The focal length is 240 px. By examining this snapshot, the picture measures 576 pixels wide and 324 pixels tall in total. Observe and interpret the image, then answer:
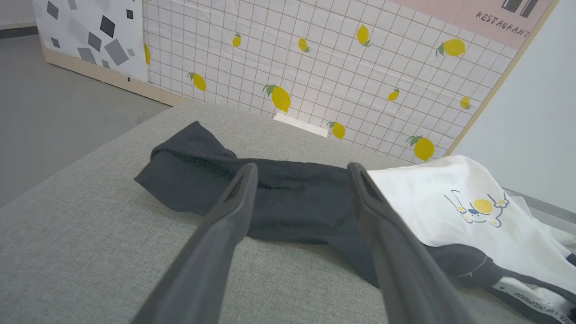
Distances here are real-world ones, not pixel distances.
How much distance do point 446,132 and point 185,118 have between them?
0.89 metres

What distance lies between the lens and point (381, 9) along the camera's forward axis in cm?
69.7

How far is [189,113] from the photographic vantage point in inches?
14.96

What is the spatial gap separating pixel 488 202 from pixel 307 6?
28.47 inches

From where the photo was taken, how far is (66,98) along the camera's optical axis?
0.93 metres

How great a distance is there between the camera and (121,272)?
0.18m

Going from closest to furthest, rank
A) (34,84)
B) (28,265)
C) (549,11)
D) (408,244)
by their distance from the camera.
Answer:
(408,244) < (28,265) < (549,11) < (34,84)

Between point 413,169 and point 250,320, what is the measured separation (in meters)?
0.28

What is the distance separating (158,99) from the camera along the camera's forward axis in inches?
41.33

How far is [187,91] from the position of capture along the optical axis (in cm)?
99.4

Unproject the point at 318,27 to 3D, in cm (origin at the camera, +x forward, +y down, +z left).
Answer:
(75.9, -44.2, -9.8)

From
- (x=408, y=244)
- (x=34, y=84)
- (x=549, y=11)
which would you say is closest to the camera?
(x=408, y=244)

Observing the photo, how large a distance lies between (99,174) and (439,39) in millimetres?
901

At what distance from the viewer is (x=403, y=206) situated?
0.30 meters

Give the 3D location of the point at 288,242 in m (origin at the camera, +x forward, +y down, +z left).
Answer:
(0.230, 0.077, 0.000)

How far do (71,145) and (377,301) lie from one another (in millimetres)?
974

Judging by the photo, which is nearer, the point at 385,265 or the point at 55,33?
the point at 385,265

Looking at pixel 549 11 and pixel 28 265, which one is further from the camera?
pixel 549 11

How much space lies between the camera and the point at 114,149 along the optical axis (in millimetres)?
287

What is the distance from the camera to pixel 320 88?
0.87 m

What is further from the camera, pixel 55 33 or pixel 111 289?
pixel 55 33

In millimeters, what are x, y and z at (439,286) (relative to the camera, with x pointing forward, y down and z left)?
(65, 34, -42)

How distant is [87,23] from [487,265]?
1382 millimetres
